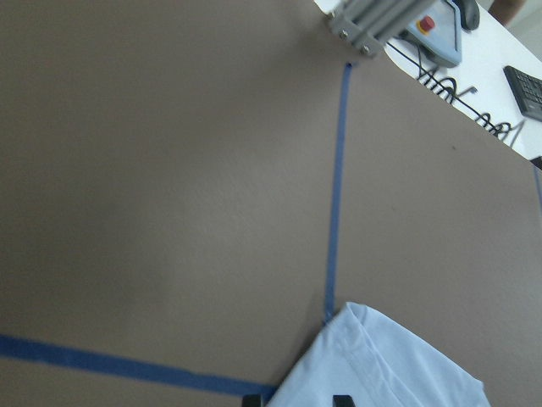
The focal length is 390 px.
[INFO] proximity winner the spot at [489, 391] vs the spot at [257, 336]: the spot at [257, 336]
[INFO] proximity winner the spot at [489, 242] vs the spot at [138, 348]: the spot at [138, 348]
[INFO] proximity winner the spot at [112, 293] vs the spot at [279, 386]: the spot at [112, 293]
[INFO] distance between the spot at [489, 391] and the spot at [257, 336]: 25.5cm
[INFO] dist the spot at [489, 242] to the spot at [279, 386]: 34.0cm
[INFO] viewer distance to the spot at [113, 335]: 21.5cm
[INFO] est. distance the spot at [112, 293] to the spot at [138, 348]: 3.4cm
